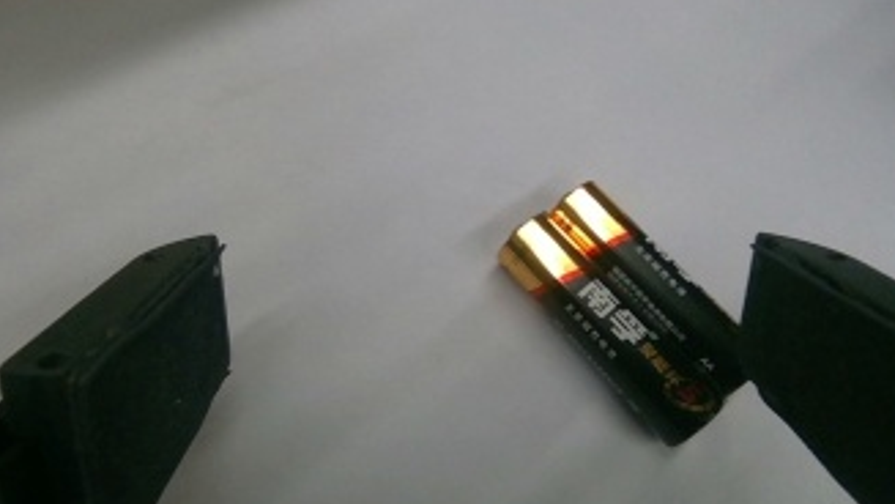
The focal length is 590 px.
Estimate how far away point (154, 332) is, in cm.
7.1
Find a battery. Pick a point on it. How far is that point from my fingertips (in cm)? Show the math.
Where the fingertips would meet: pixel (475, 261), depth: about 11.2 cm
Battery: pixel (652, 376), depth: about 11.0 cm
Ahead = object depth - fingertip depth = 11.0 - 11.2 = -0.2 cm
Right of the fingertips: about 3.3 cm
Down from the fingertips: about 2.1 cm
Straight-line distance = sqrt(ahead^2 + right^2 + down^2) = sqrt((-0.2)^2 + 3.3^2 + 2.1^2) = 3.9 cm
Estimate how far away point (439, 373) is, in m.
0.11
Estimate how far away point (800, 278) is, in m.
0.08
